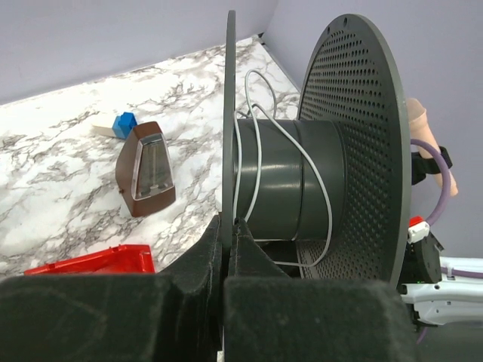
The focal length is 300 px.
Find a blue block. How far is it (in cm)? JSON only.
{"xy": [124, 122], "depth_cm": 57.7}
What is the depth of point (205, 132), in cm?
70.7
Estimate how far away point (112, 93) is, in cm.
66.2
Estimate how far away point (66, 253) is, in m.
0.51
